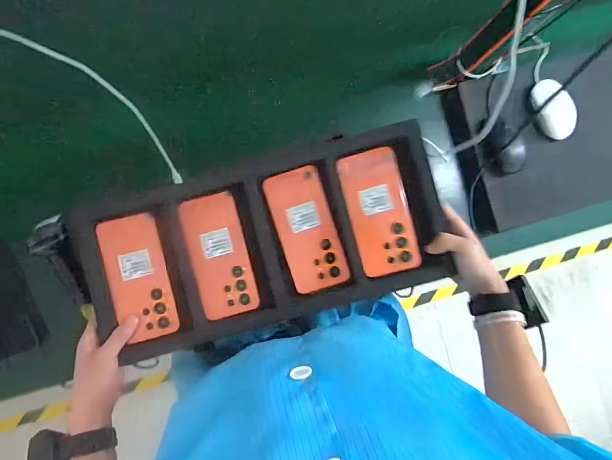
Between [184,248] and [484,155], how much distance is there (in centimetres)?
56.2

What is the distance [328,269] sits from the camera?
514 millimetres

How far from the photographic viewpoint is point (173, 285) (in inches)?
20.11

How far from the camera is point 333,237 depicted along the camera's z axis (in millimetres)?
516

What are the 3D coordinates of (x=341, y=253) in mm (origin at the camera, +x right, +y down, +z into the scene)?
(50, 33, 514)

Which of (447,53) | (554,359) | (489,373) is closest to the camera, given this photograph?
(489,373)

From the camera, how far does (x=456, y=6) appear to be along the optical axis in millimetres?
603

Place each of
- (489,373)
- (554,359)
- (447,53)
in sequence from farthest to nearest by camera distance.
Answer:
(554,359) > (447,53) > (489,373)

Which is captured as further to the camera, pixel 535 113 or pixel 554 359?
pixel 554 359

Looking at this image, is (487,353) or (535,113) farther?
(535,113)

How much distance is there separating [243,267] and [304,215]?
0.11 m

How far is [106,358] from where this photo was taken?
470 mm

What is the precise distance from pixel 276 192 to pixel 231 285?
0.14 m

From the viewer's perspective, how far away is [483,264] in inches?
19.18

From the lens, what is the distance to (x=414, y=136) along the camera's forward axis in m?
0.50

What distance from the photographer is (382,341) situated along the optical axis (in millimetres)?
391

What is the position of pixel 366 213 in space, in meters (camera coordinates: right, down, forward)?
(0.084, -0.023, 0.513)

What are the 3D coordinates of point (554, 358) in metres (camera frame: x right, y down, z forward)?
(1.228, 0.634, 1.805)

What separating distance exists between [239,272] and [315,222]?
0.13 m

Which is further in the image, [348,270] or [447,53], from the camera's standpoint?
[447,53]

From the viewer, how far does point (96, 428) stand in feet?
1.44

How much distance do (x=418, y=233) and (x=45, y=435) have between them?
1.719 ft

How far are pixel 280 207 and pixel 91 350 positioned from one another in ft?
1.01
